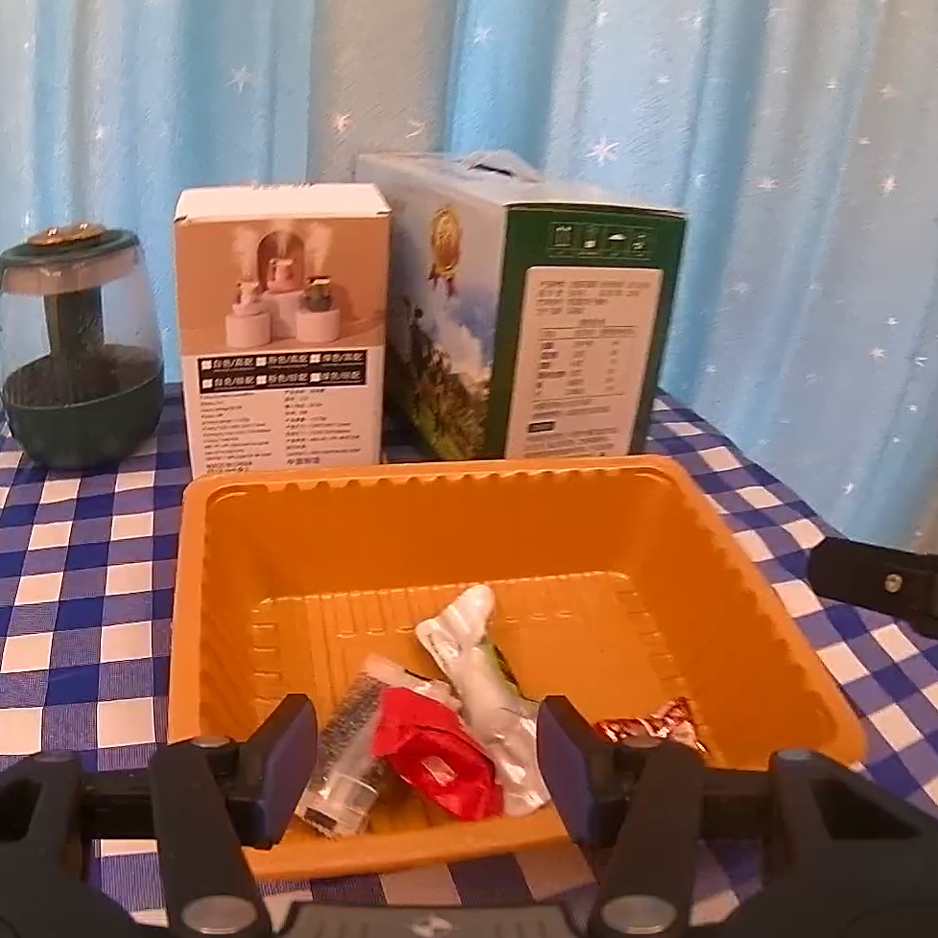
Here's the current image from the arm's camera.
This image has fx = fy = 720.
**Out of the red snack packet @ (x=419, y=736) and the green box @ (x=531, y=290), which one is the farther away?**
The green box

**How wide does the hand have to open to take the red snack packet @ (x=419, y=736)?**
About 31 millimetres

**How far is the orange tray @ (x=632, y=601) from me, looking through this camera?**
About 398 millimetres

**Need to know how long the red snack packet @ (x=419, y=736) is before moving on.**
About 63 millimetres

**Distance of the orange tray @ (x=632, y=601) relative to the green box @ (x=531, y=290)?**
About 184 millimetres

